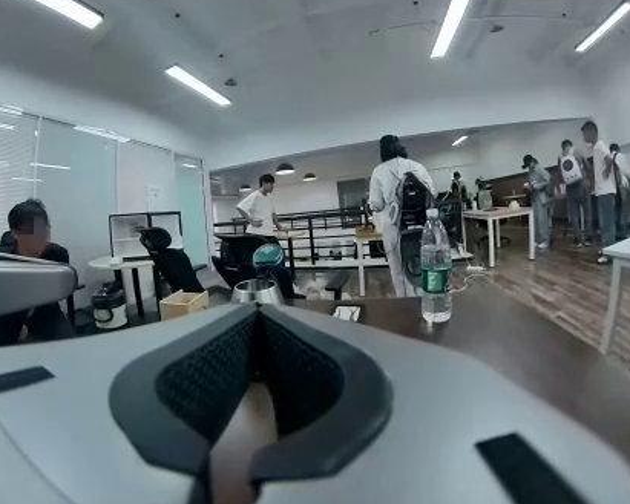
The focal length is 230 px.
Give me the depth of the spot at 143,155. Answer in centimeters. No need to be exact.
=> Around 262 centimeters
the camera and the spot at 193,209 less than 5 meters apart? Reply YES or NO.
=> YES
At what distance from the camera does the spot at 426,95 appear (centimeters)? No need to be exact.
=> Around 326 centimeters
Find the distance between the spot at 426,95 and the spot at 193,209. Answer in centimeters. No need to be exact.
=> Around 462 centimeters
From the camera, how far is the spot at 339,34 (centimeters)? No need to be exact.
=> Around 252 centimeters
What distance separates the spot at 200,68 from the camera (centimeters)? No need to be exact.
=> Around 261 centimeters
